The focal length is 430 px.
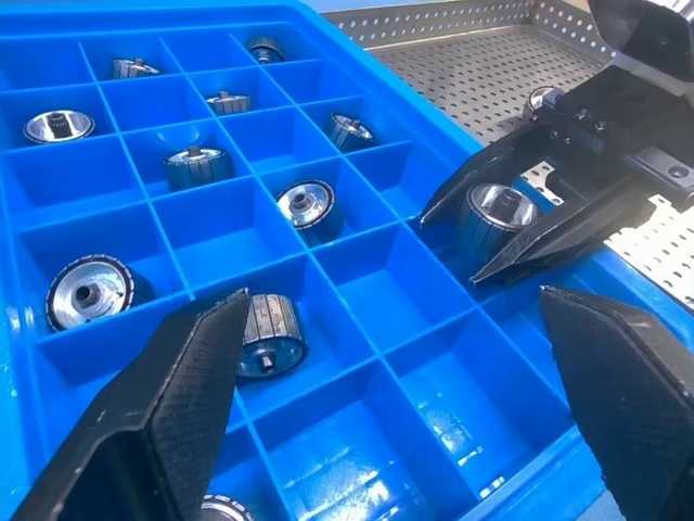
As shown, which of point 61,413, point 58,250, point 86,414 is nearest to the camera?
point 86,414

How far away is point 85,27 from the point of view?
0.904ft

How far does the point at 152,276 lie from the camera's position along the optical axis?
8.33 inches

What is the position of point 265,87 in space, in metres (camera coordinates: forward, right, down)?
(0.298, -0.057, -0.125)

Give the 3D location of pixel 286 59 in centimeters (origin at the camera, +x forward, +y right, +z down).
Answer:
(34.7, -4.9, -16.9)

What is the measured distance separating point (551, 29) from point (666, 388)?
72.6cm

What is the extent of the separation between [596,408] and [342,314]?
11.7 cm

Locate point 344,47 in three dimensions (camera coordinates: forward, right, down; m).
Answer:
(0.303, -0.001, -0.156)

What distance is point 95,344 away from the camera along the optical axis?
160mm

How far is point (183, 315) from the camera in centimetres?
8.1

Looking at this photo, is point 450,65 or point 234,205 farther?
point 450,65

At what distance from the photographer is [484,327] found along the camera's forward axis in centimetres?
18.9

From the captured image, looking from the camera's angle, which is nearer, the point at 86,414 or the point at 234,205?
the point at 86,414

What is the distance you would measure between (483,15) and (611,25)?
49.7 cm

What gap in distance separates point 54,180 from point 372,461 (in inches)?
8.31

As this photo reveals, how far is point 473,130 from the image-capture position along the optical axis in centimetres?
39.7

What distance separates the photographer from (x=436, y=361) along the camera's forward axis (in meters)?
0.204

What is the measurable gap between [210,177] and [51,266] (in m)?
0.092

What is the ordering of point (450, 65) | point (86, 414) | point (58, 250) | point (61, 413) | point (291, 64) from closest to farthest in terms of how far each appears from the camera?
point (86, 414) → point (61, 413) → point (58, 250) → point (291, 64) → point (450, 65)

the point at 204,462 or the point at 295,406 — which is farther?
the point at 295,406

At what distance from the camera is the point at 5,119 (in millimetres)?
232

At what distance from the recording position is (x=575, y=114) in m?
0.195

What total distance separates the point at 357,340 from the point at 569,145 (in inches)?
5.51
